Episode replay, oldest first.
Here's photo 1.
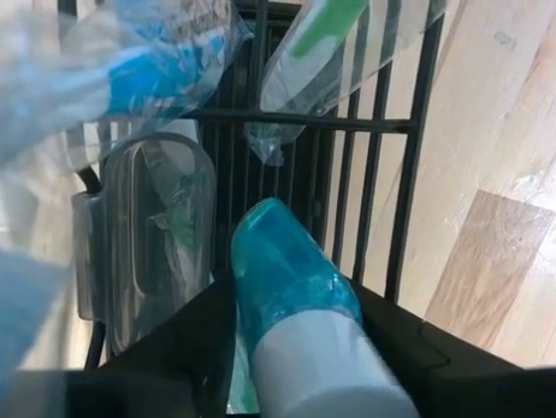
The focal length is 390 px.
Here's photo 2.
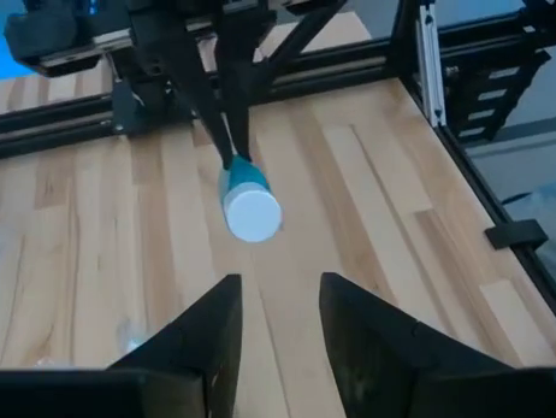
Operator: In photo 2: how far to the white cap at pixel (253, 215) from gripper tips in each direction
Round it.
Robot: left 1 cm, up 0 cm, forward 6 cm
